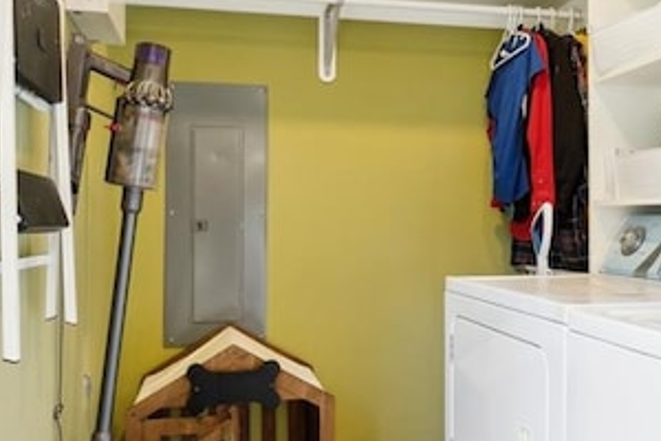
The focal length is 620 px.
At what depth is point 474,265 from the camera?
2.74 metres

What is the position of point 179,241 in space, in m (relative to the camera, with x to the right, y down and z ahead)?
(-0.60, 0.09, 2.60)

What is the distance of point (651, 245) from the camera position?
177 cm

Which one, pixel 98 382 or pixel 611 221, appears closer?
pixel 611 221

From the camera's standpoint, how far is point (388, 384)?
106 inches

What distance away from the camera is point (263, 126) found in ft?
8.68

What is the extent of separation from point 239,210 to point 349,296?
589 mm

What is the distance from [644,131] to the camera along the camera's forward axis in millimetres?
1988

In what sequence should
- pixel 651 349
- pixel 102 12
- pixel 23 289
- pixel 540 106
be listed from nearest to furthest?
pixel 651 349, pixel 23 289, pixel 102 12, pixel 540 106

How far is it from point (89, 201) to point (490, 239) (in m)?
1.63

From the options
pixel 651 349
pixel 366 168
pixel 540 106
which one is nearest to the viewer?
pixel 651 349

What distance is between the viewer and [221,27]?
263 centimetres

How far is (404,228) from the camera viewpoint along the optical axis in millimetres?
2714

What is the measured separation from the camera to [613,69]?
191 cm

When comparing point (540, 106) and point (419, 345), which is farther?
point (419, 345)

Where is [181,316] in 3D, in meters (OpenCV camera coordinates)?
(-0.59, 0.39, 2.60)

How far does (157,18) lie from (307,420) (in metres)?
1.72

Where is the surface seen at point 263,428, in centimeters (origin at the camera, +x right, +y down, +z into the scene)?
(-27, 87, 259)

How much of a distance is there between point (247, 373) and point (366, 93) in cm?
130

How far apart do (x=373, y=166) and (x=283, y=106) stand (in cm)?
45

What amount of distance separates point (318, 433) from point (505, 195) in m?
1.15

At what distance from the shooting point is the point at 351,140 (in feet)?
8.84

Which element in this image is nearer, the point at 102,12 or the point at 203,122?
the point at 102,12
